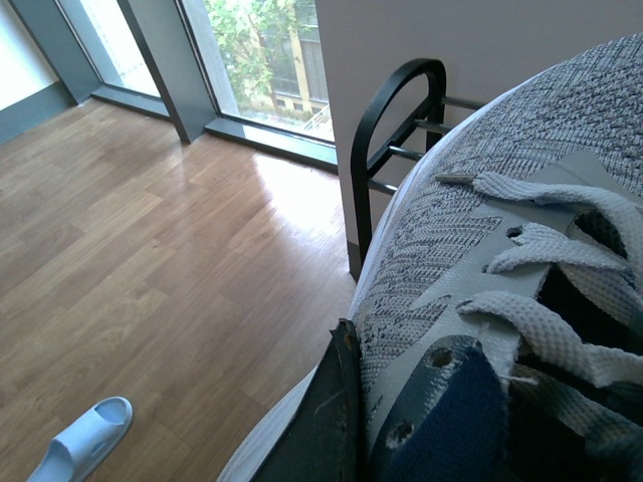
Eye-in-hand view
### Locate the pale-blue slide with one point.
84,443

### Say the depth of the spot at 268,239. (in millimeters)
1257 mm

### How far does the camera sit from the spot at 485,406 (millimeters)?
62 mm

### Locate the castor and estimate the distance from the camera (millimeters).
not in this picture

